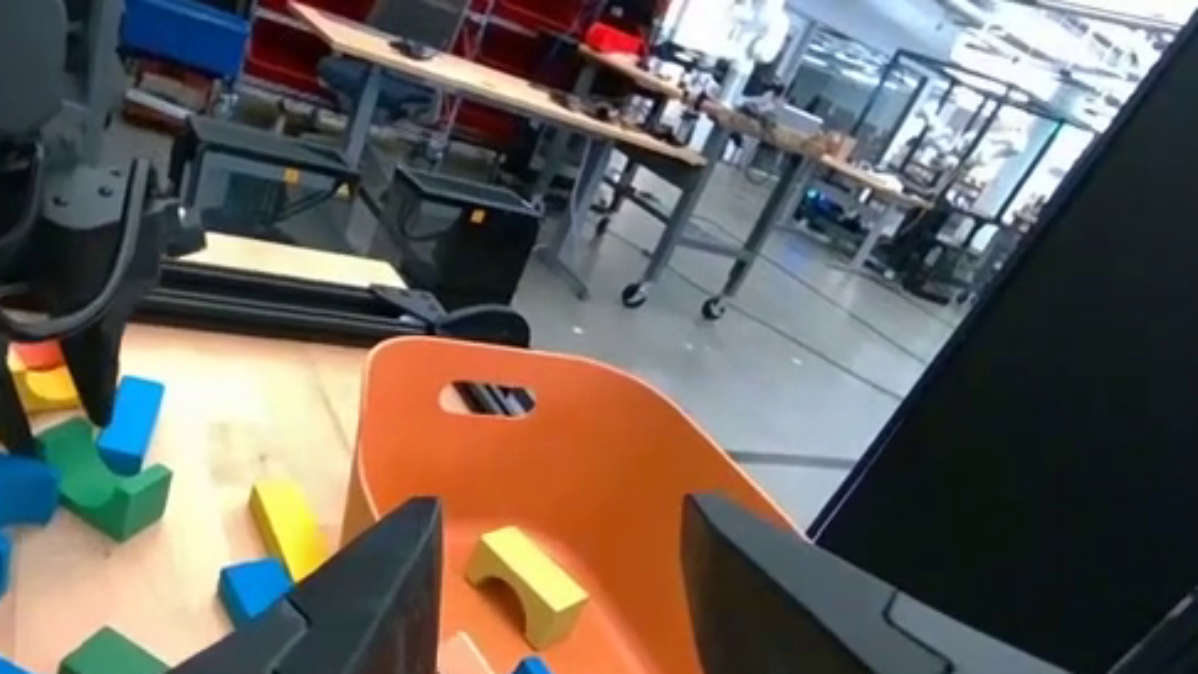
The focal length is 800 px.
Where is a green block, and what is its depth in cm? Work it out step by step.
Pixel: (117, 499)
Edge pixels: (39, 437), (159, 516)
Span in the image = √((159 - 39)² + (516 - 437)²) = 144 px
Physical span ≈ 6.8 cm
Distance = focal length × physical span / span in the image = 800 × 6.8 / 144 = 37.8 cm
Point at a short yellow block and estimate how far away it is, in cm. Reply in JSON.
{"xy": [287, 524], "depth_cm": 40.8}
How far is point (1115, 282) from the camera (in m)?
1.109
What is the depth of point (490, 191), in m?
2.443
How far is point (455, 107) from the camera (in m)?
3.566
